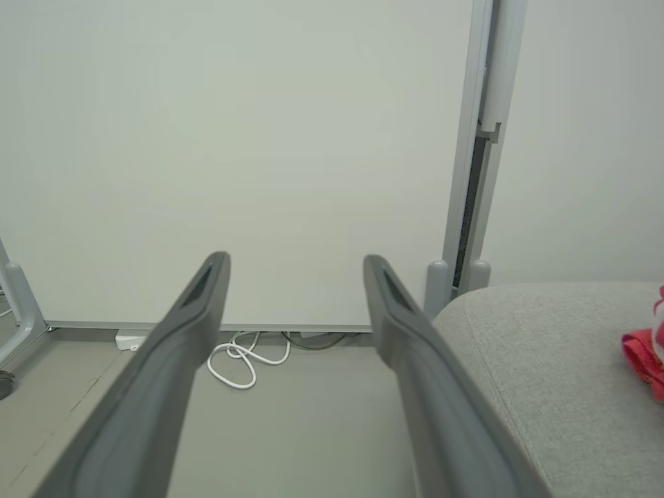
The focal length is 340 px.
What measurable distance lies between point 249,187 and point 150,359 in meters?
0.597

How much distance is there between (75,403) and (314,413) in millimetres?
504

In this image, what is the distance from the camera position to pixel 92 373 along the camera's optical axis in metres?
0.726

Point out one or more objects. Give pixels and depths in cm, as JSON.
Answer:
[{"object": "seat", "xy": [538, 360], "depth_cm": 30.3}, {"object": "pale partition panel", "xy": [206, 139], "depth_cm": 59.5}]

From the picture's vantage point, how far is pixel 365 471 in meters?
0.560

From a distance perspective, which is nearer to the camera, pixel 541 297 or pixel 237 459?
pixel 541 297

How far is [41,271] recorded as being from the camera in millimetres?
715

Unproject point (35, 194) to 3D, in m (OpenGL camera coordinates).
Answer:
(-0.619, 0.114, -0.636)

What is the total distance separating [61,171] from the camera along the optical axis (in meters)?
0.615

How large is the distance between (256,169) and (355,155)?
0.184m

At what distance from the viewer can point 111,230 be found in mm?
671

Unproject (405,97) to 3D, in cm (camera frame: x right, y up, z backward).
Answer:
(12.0, 25.1, -57.0)

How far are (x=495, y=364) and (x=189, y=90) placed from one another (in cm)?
59.6

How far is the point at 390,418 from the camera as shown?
652 millimetres

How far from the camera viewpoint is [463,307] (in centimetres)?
41.3

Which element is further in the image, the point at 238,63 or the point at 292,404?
the point at 292,404

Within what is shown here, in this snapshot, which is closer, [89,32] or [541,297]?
[541,297]

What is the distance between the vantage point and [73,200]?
0.641 metres
